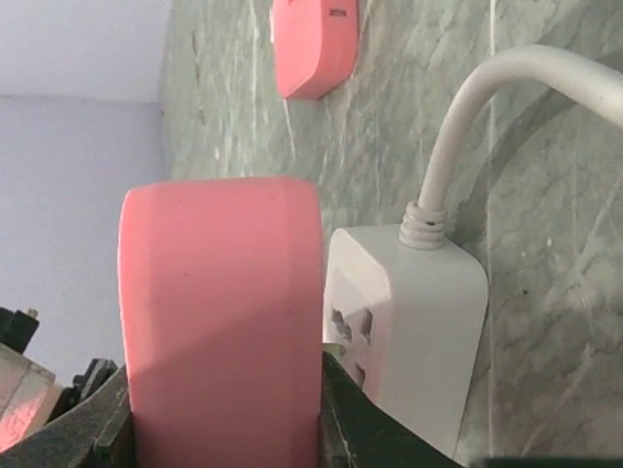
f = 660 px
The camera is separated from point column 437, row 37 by 0.216m.
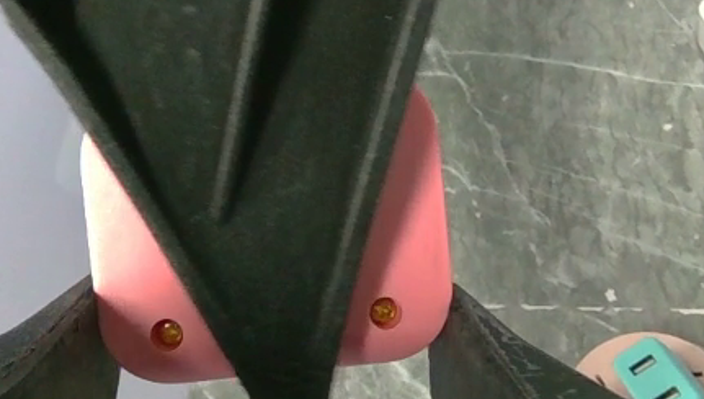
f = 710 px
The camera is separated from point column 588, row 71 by 0.507m.
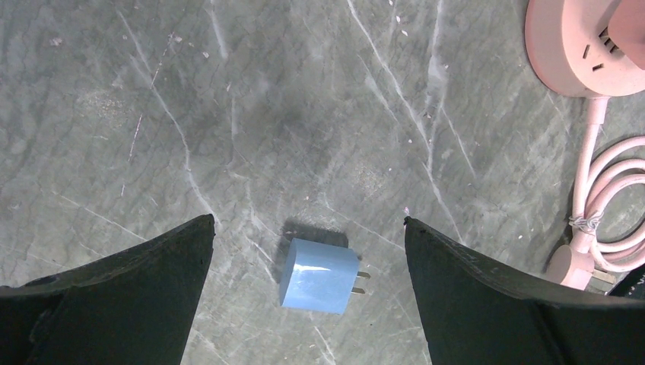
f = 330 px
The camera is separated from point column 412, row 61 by 0.206m.
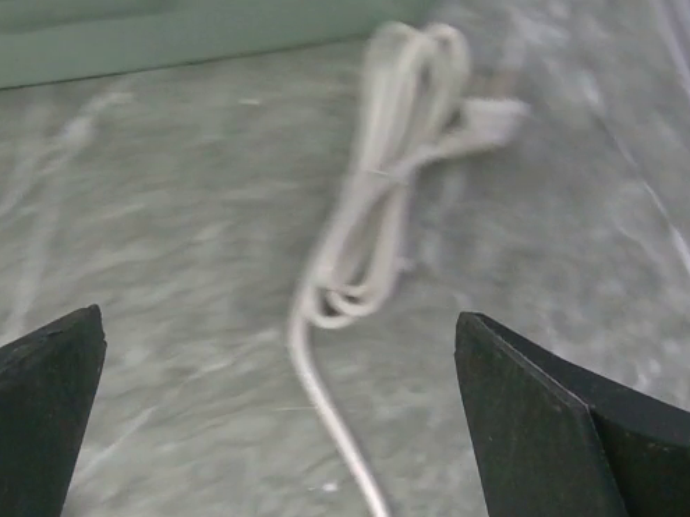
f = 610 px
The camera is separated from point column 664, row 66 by 0.385m.
